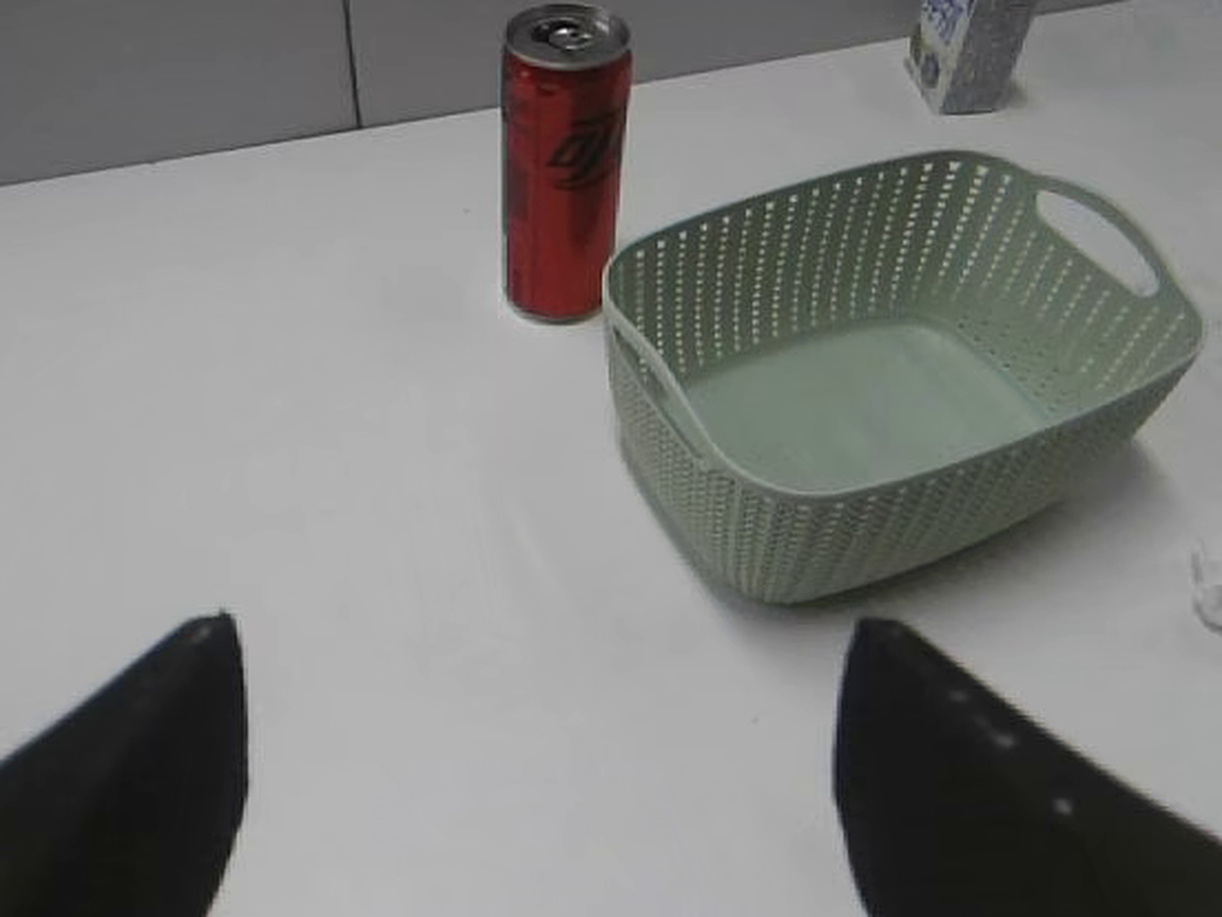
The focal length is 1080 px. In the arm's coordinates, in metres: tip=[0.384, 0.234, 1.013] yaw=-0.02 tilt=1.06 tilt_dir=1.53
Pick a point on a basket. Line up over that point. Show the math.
Basket: pixel (902, 386)
Spot straight below the gripper: below the picture
Error right in the picture ~ 0.187 m
Error up in the picture ~ 0.289 m
Picture right, in the arm's axes = (cos(yaw), sin(yaw)) = (cos(-0.02), sin(-0.02)) = (1.000, -0.020)
Picture up, in the arm's axes = (-sin(yaw), cos(yaw)) = (0.020, 1.000)
Move = error right * picture right + error up * picture up = 0.187 * (1.000, -0.020) + 0.289 * (0.020, 1.000) = (0.193, 0.285) m
New position = tip + move = (0.384, 0.234) + (0.193, 0.285) = (0.577, 0.519) m
Distance to move = sqrt(0.193**2 + 0.285**2) = 0.344 m
Already lined up (within 0.02 m)? 0.344 >= 0.02, so no
